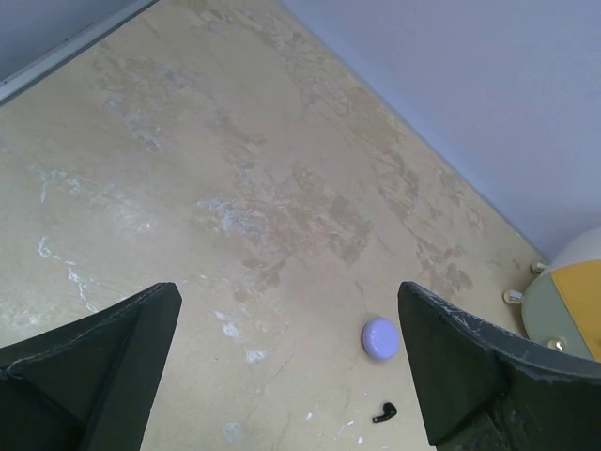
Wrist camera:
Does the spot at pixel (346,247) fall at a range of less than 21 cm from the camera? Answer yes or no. No
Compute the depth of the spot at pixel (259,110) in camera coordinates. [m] Roughly 0.474 m.
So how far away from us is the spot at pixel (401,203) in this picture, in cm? 55.8 cm, roughly.
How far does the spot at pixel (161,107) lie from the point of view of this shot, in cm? The spot at pixel (161,107) sits about 40.4 cm away.
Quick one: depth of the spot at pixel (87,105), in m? Approximately 0.364 m.
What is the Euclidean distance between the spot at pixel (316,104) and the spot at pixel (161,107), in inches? Around 8.8 in.
